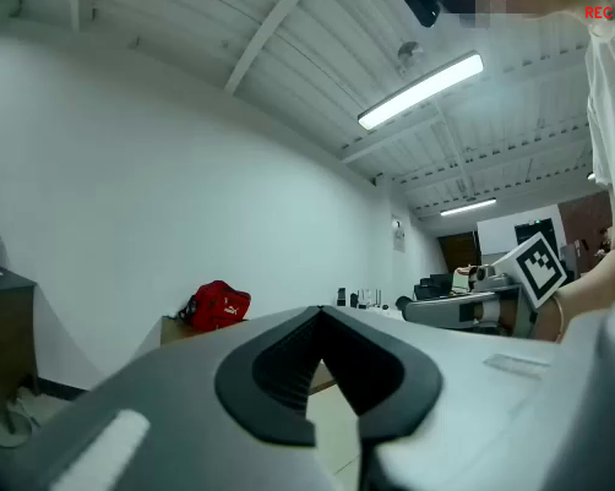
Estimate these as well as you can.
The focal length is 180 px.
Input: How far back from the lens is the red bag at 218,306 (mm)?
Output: 1049
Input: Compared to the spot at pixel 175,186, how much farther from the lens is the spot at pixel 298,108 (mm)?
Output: 607
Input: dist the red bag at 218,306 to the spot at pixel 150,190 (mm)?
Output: 871
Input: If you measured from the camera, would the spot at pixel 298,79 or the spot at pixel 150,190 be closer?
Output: spot at pixel 150,190
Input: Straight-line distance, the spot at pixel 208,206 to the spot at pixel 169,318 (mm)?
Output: 794
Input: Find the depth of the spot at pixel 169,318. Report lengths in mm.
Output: 1008
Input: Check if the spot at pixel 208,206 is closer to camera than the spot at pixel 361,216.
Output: Yes.
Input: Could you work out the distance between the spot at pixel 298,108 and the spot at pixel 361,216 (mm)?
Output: 1650
